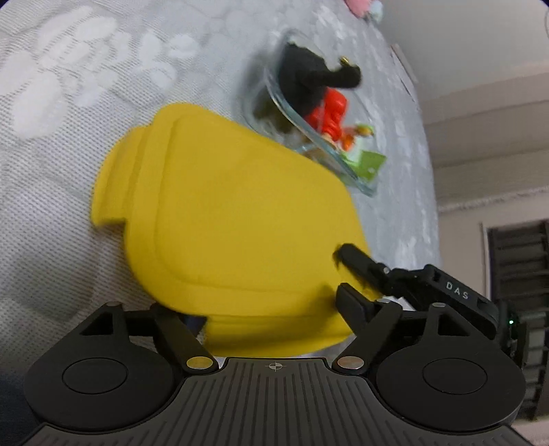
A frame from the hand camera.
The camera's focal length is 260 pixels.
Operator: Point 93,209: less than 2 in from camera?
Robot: No
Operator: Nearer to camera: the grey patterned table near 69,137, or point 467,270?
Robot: grey patterned table near 69,137
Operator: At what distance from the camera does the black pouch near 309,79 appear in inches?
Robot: 7.8
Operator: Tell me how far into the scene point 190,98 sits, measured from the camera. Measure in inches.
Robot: 7.2
